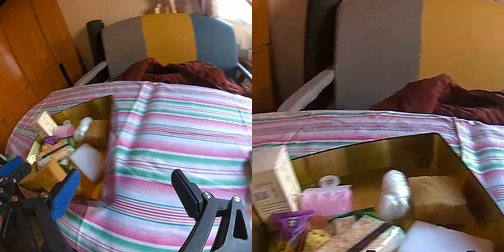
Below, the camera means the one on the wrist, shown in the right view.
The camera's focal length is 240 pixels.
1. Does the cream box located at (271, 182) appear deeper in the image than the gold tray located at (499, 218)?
yes
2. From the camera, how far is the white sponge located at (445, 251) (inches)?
around 8.1 in
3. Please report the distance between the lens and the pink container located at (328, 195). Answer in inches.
around 11.2 in
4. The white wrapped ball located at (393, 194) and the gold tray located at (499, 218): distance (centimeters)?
around 12.7 cm
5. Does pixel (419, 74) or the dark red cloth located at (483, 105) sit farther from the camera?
pixel (419, 74)
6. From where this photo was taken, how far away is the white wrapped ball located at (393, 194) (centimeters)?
around 27.5 cm
